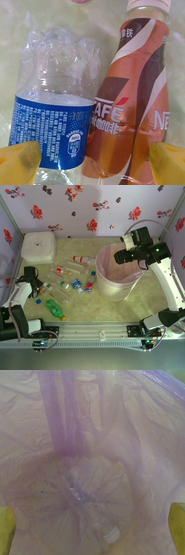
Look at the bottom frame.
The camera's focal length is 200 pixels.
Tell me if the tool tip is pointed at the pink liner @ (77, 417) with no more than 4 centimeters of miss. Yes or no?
yes

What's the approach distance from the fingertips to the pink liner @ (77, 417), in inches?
6.1 inches

